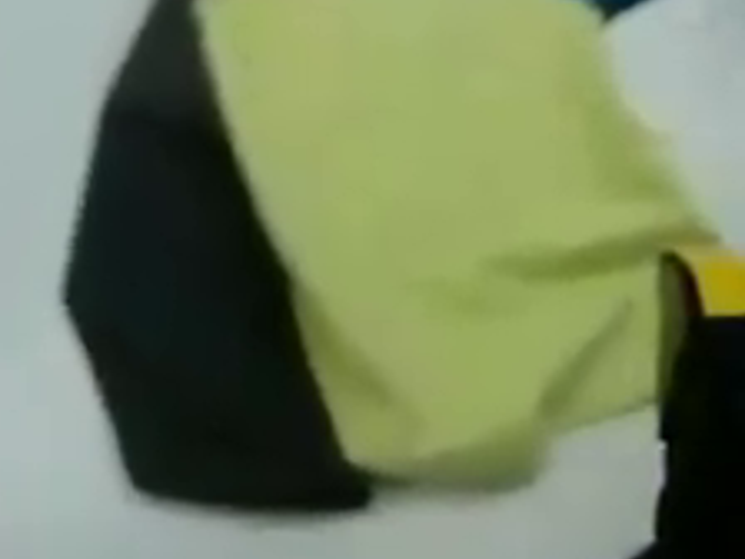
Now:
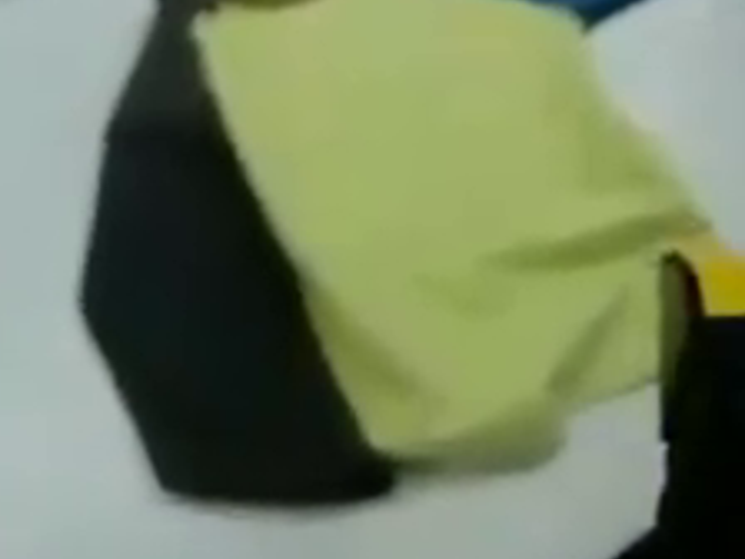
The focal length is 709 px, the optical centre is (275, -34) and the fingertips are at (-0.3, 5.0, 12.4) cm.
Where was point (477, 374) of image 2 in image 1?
[465, 392]
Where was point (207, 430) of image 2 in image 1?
[187, 433]
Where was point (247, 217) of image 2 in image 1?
[239, 211]
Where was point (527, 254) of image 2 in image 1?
[528, 261]
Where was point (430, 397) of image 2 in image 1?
[413, 417]
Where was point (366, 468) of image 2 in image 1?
[344, 480]
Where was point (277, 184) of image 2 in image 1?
[272, 176]
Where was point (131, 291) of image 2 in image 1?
[117, 285]
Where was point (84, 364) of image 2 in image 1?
[67, 360]
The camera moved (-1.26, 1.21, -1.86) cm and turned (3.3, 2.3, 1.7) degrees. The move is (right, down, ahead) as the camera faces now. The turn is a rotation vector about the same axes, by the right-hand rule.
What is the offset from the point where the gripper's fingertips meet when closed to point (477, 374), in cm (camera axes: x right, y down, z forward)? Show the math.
Same point in image 1: (465, 392)
Lens distortion: large, but it has little effect on this depth
Without the rotation = (465, 392) rotated by (-3.3, -2.3, -1.7) degrees = (455, 439)
Shift in y = 439 - 374 = 65 px
Pixels from centre = 439 - (-34) = 473 px
Depth = (focal length * move down - pixels from centre * move ahead) / shift = (709 * 1.21 - 473 * (-1.86)) / 65 = (857.89 - (-879.78)) / 65 = 1737.67 / 65 = 26.7 cm
Right of the camera ≈ 9.0 cm
Down from the camera ≈ 18.0 cm
Offset = (right, down, depth) - fingertips = (9.0, 18.0, 26.7) - (-0.3, 5.0, 12.4) = (9.3, 13.0, 14.3) cm
Would the fingertips close on that exact spot? no
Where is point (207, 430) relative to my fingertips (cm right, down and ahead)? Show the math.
Same point in image 1: (187, 433)
Lens distortion: large, but it has little effect on this depth
Without the rotation = (187, 433) rotated by (-3.3, -2.3, -1.7) degrees = (169, 500)
Shift in y = 500 - 430 = 70 px
Pixels from centre = 500 - (-34) = 534 px
Depth = (focal length * move down - pixels from centre * move ahead) / shift = (709 * 1.21 - 534 * (-1.86)) / 70 = (857.89 - (-993.24)) / 70 = 1851.13 / 70 = 26.4 cm
Right of the camera ≈ -3.0 cm
Down from the camera ≈ 20.5 cm
Offset = (right, down, depth) - fingertips = (-3.0, 20.5, 26.4) - (-0.3, 5.0, 12.4) = (-2.7, 15.5, 14.0) cm
Would the fingertips close on that exact spot? no
